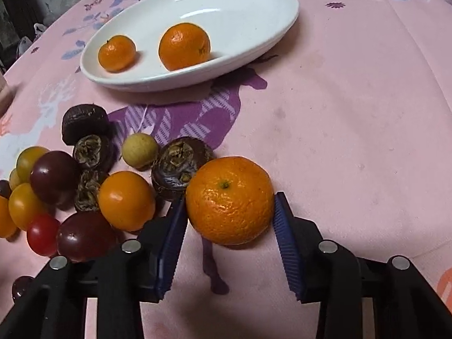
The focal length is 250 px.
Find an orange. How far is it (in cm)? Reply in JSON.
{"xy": [230, 195], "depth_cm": 10.7}
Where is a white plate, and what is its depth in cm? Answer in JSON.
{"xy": [244, 16], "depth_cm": 28.2}
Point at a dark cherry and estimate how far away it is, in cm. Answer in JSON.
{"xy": [57, 171], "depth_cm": 14.6}
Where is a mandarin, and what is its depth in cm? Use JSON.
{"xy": [116, 55], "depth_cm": 23.6}
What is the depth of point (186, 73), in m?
0.177
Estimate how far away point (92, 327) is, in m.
0.101
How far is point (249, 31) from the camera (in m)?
0.255
